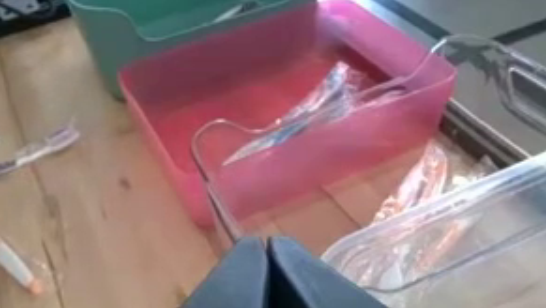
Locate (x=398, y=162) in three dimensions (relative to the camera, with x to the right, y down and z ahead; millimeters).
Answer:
(106, 7, 537)

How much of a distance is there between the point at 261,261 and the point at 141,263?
0.392m

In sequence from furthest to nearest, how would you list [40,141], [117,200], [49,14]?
[49,14], [40,141], [117,200]

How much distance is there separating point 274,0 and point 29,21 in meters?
0.325

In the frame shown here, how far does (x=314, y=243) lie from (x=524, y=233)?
0.544 ft

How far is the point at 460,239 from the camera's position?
0.314 metres

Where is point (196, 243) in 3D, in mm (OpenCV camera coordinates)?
(-62, 70, 481)

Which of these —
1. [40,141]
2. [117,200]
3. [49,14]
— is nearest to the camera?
[117,200]

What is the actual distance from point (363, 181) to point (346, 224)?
5.2 centimetres

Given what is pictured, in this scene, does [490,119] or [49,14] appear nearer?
[490,119]

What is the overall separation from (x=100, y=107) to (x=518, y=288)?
0.426 m

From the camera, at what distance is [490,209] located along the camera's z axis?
11.85 inches

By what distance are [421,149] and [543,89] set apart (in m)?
0.118

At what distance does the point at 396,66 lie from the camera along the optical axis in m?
0.600

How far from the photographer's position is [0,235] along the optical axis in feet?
1.627

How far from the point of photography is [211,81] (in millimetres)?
622

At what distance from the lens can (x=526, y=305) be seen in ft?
1.383

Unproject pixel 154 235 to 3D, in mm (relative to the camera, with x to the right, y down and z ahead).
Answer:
(-97, 66, 488)

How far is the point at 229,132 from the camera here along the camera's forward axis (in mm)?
586

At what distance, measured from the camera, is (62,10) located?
0.802 m

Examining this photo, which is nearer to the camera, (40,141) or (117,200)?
(117,200)

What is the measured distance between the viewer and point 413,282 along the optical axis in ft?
1.048
